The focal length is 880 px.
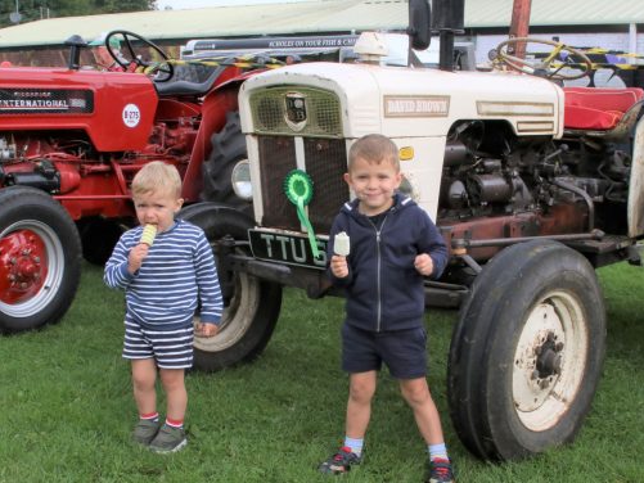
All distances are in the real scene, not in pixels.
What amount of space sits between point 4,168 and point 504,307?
361cm

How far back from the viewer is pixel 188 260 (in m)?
3.25

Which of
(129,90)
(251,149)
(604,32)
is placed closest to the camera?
(251,149)

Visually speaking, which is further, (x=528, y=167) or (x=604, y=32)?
(x=604, y=32)

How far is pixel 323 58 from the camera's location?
8.82m

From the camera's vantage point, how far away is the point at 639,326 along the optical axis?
523 cm

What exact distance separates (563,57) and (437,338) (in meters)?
2.05

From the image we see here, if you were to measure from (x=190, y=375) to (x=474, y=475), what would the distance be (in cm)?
159

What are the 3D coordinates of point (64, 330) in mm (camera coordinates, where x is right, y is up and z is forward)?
(-1455, -506, 5031)

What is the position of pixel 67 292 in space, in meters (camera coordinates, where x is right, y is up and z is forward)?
(-1.45, -0.29, 5.08)

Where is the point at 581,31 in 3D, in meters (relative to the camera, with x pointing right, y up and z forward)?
(5.20, 4.21, 17.58)

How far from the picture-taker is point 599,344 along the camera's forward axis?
11.2ft

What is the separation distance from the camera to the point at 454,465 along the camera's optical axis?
10.5ft

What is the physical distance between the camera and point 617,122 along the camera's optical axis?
15.7ft

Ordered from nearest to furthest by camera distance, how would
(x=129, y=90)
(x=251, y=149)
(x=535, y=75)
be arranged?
1. (x=251, y=149)
2. (x=535, y=75)
3. (x=129, y=90)

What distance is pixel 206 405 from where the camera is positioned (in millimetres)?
3822

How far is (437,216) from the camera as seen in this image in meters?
3.84

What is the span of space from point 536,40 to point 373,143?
2.41 meters

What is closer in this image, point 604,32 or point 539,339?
point 539,339

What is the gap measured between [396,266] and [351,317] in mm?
258

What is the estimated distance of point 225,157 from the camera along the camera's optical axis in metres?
5.51

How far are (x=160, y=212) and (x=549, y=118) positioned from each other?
1998 mm

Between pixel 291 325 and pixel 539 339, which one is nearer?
pixel 539 339
